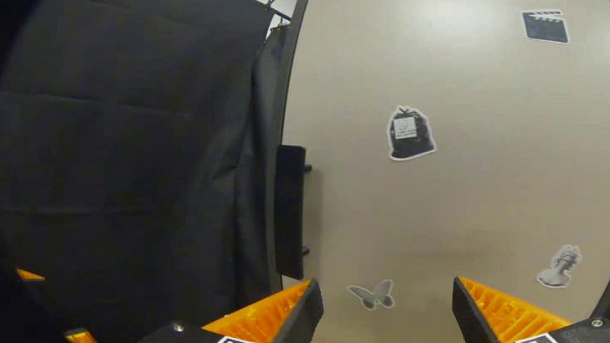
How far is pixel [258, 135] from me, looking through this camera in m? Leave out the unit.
1.047

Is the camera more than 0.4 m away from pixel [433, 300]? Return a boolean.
false

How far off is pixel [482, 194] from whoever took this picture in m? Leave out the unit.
0.196

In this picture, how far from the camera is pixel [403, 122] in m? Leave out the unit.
0.236

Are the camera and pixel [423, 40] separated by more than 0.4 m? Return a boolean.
false

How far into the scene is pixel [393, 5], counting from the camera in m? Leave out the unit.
0.238

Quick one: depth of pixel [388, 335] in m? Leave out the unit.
0.250

